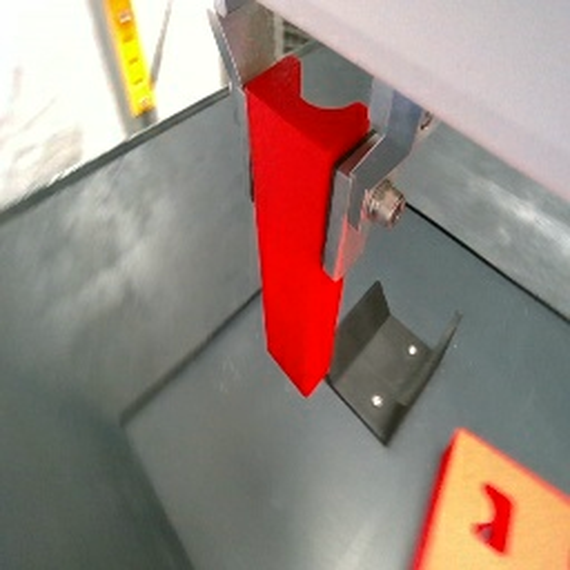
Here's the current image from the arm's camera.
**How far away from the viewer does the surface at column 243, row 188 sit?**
The camera is 0.489 meters from the surface at column 243, row 188.

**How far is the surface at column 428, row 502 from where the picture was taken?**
Around 0.355 meters.

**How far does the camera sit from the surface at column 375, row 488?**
I'd say 0.363 meters.

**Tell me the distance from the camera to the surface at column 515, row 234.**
Around 0.502 meters.

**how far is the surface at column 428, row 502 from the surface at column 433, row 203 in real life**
It comes to 0.355 meters.

